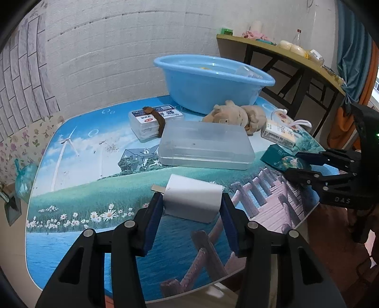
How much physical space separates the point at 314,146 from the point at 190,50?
2.337 feet

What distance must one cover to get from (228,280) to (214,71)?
0.795 ft

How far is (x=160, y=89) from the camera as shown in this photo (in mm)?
723

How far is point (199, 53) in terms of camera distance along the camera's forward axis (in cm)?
64.1

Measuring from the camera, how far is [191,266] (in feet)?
0.330

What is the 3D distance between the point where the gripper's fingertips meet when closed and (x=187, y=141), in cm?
6.3

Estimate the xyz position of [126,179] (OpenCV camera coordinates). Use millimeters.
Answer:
(-76, 25, 158)

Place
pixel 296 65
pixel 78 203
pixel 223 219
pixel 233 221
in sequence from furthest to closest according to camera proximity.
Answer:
pixel 296 65
pixel 78 203
pixel 223 219
pixel 233 221

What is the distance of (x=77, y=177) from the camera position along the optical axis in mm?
152

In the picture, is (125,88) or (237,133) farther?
(125,88)

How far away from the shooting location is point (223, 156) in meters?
0.161

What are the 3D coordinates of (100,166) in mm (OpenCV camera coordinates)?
(-122, 10, 169)

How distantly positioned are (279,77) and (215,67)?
49.6cm

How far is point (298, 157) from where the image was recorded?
190 mm

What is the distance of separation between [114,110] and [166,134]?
7.42 inches

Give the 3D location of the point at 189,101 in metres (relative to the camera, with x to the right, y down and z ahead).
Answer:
(-0.001, -0.103, 0.247)

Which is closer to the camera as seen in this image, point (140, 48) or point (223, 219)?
point (223, 219)

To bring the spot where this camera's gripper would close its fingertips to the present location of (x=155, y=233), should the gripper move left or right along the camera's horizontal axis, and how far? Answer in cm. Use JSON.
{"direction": "left", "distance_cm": 2.3}

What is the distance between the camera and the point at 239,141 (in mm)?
171

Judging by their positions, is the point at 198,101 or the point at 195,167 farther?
the point at 198,101

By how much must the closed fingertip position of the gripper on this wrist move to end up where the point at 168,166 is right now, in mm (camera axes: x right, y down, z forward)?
(-26, -26, 47)

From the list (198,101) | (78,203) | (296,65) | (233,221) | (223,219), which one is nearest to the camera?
(233,221)

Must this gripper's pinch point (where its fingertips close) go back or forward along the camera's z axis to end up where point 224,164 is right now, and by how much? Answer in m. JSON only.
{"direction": "forward", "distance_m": 0.039}

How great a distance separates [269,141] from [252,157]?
9.9cm

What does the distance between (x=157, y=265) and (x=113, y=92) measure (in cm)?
76.0

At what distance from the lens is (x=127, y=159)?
180mm

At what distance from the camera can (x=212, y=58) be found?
34.1 centimetres
